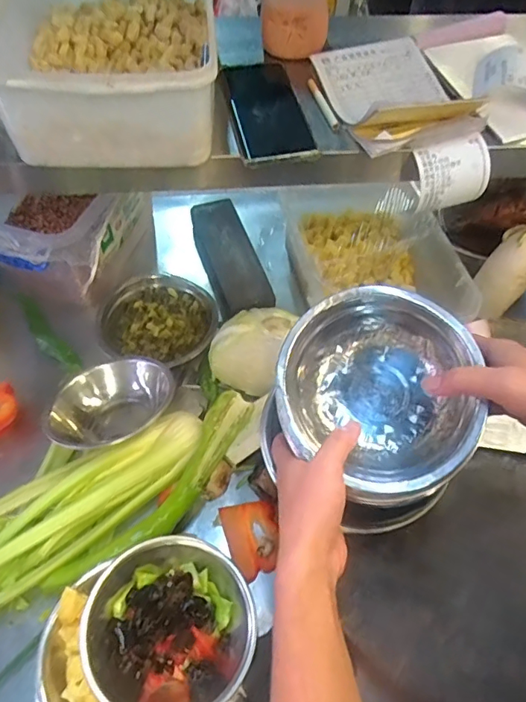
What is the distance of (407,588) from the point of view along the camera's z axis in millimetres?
483

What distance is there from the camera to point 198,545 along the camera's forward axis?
0.493m

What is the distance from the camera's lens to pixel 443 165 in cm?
51.0

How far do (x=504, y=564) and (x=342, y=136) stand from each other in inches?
18.43

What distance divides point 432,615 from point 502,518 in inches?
5.19

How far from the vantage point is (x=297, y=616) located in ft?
1.065

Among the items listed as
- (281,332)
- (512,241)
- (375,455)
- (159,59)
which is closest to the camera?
(375,455)

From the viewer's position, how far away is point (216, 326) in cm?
71.7

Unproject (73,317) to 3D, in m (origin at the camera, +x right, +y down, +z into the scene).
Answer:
(-0.290, -0.051, 0.759)

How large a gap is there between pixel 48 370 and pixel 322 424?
20.11 inches

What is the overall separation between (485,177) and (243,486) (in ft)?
1.476

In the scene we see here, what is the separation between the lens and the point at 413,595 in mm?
480

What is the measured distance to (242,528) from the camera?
22.76 inches

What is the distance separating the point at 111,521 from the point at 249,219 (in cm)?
55.7

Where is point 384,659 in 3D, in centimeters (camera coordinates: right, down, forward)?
(11.2, 28.3, 45.4)

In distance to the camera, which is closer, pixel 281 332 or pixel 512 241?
pixel 281 332

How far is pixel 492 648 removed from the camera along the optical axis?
1.518 feet

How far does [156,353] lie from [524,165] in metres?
0.509

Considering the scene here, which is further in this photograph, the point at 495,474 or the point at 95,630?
the point at 495,474

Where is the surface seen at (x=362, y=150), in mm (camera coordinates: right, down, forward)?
(101, -202, 502)

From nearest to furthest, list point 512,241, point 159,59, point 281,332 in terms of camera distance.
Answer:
point 159,59 < point 281,332 < point 512,241

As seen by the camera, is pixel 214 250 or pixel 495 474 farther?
pixel 214 250

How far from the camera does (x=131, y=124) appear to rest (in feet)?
1.412
